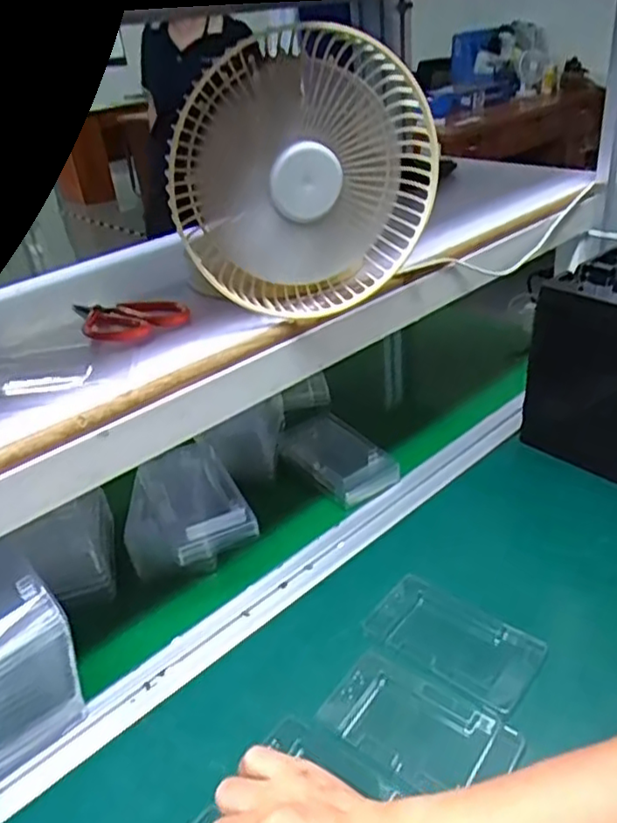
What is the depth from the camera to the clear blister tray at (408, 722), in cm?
45.8
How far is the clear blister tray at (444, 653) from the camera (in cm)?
51.7
